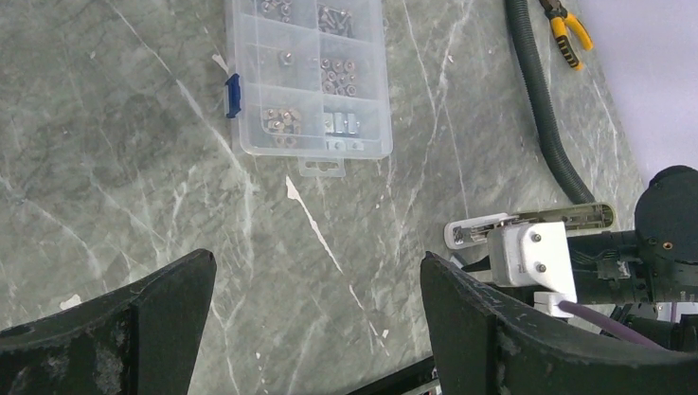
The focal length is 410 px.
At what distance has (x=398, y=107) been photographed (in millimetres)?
429

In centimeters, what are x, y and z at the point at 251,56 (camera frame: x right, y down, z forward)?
(-7.2, -10.3, 29.9)

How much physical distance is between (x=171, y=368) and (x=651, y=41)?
83.2cm

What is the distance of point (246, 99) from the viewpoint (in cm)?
29.1

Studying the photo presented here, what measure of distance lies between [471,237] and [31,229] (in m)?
0.402

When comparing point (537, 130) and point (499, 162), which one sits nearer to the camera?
point (499, 162)

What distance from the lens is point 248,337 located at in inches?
12.42

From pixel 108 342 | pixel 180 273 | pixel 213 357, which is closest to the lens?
pixel 108 342

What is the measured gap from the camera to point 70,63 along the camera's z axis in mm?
268

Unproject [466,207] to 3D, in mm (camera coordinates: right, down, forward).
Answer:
(133, 12, 471)

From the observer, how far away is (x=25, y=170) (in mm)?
248

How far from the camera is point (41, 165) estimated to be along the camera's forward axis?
0.253 metres

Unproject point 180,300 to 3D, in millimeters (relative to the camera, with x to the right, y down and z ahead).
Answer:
(-48, 29, 114)

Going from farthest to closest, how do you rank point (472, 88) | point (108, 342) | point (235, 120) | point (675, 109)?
1. point (675, 109)
2. point (472, 88)
3. point (235, 120)
4. point (108, 342)

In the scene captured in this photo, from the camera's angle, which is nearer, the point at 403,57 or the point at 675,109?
the point at 403,57

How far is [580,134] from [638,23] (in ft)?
0.733

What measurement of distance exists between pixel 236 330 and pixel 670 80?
0.770m

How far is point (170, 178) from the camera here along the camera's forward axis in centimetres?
29.6

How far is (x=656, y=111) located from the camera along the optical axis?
717 millimetres

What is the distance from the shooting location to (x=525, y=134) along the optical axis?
549 millimetres

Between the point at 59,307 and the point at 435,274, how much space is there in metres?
0.249

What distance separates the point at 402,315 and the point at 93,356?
0.358 m
